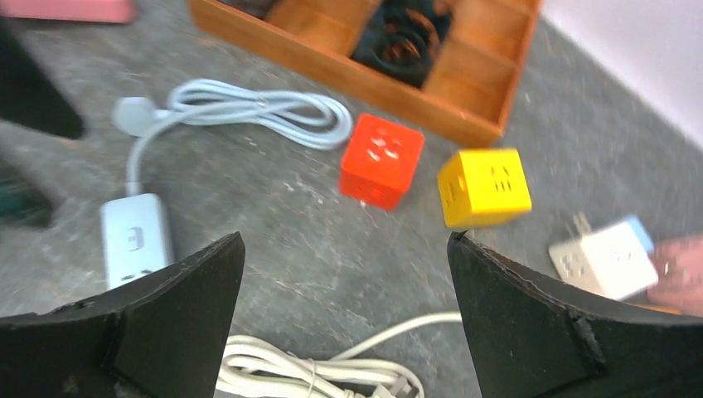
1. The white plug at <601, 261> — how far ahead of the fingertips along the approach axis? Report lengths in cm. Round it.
8 cm.
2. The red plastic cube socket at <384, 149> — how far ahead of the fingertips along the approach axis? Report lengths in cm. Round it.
15 cm.
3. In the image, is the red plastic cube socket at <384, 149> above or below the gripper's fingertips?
Above.
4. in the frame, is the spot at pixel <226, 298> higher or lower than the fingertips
Lower.
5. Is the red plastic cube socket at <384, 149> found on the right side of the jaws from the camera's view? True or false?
True.
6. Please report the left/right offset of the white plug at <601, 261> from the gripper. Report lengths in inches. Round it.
Right 9 in.
